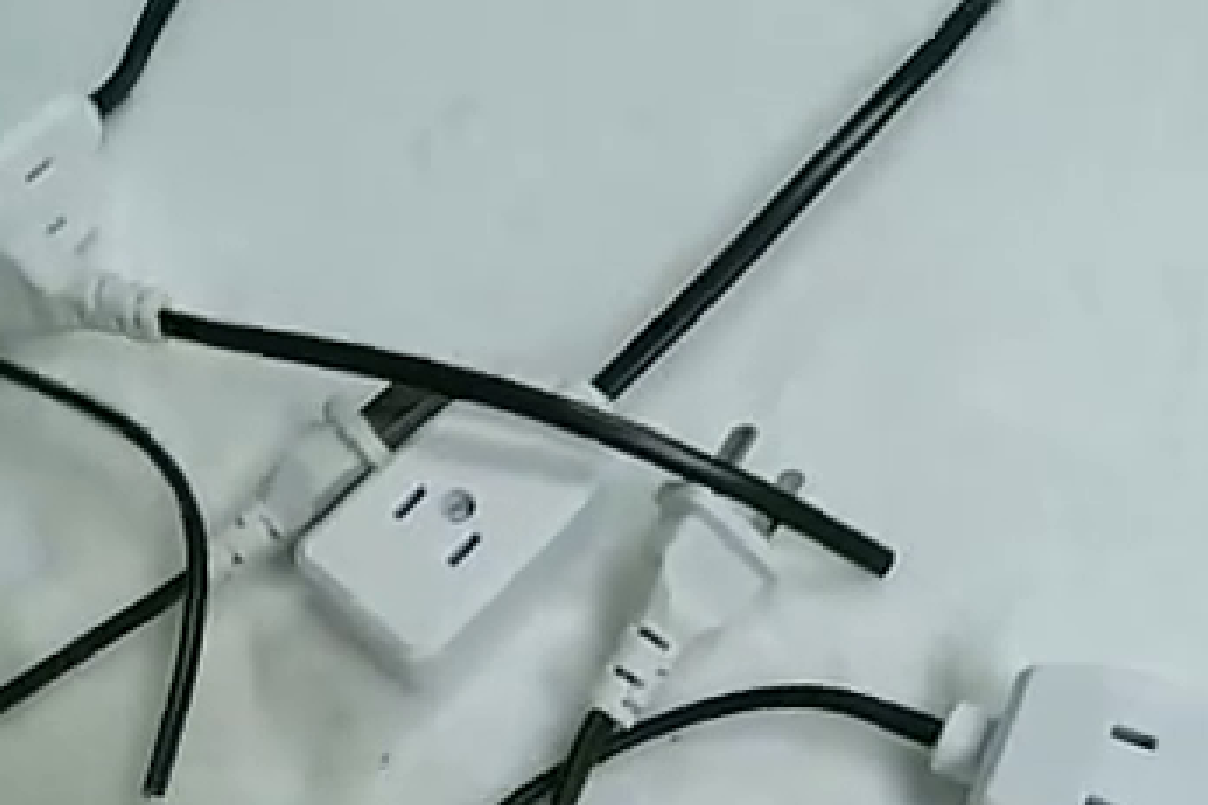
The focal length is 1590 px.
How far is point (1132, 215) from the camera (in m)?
0.269
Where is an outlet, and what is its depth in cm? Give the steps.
Position in the image: (421, 551)
Endpoints: (349, 624), (543, 431)
Apparent size = √((543 − 349)² + (624 − 431)²) = 274 px
Actual size ≈ 4.2 cm
Distance from the camera = focal length × actual size ÷ apparent size = 1590 × 4.2 ÷ 274 = 24.4 cm
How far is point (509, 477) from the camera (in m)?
0.243
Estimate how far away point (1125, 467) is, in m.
0.255
